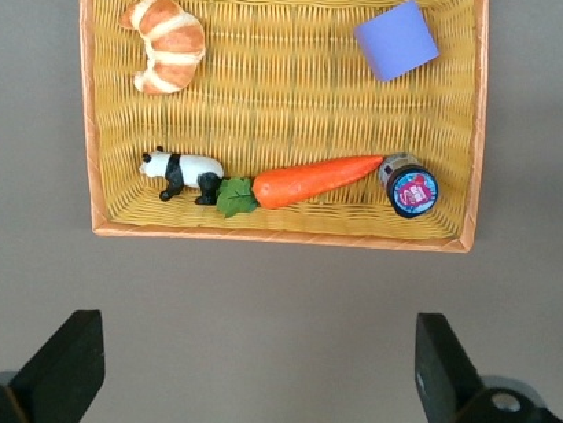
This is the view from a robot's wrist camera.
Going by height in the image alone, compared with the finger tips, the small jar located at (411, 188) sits higher.
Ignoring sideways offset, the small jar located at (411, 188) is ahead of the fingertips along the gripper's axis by 13.5 in.
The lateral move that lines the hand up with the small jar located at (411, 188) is 4.8 in right.
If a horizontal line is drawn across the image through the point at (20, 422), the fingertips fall above it.
